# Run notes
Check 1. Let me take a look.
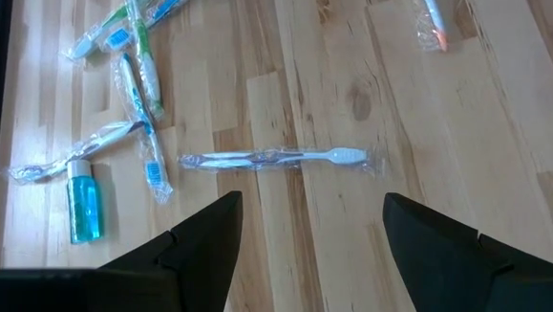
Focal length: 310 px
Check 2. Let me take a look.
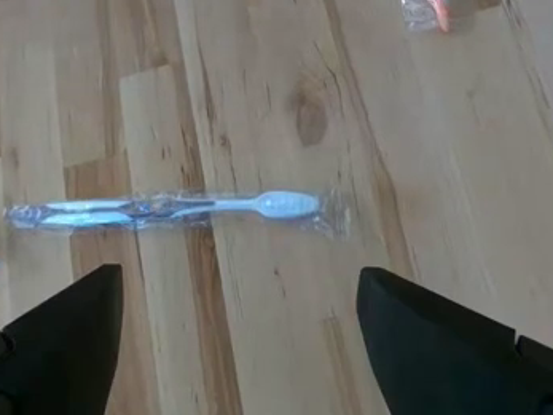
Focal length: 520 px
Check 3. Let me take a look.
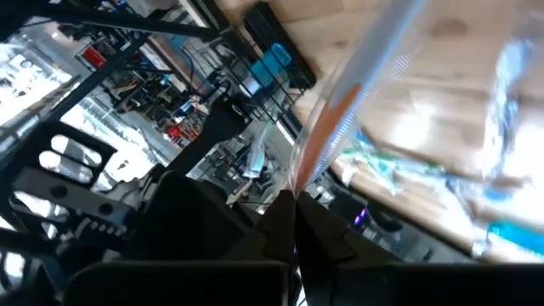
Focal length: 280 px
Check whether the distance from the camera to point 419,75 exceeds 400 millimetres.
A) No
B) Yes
A
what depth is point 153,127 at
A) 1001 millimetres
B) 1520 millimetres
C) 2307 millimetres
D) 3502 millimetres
D
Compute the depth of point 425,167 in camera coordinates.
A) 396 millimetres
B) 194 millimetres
A
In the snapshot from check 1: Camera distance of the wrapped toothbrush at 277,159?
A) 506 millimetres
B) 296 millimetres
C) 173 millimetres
B
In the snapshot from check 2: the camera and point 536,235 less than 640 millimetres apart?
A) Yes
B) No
A
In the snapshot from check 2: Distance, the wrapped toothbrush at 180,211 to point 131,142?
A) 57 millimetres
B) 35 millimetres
A
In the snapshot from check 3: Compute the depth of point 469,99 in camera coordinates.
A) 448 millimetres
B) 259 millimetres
B
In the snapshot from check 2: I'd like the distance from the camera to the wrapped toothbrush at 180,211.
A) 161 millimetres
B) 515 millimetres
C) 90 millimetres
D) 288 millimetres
D
